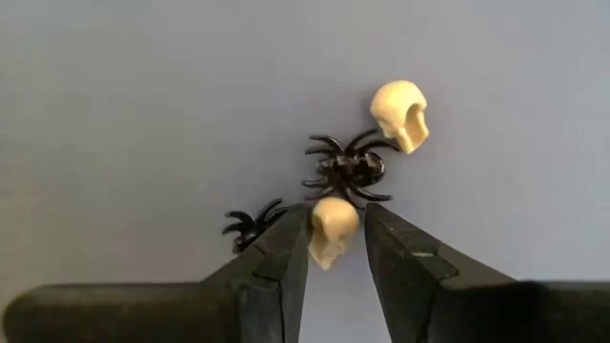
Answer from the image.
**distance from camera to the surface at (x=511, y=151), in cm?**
11.8

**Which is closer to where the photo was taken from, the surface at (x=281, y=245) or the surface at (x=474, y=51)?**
surface at (x=281, y=245)

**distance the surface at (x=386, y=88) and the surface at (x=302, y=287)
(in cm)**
6.6

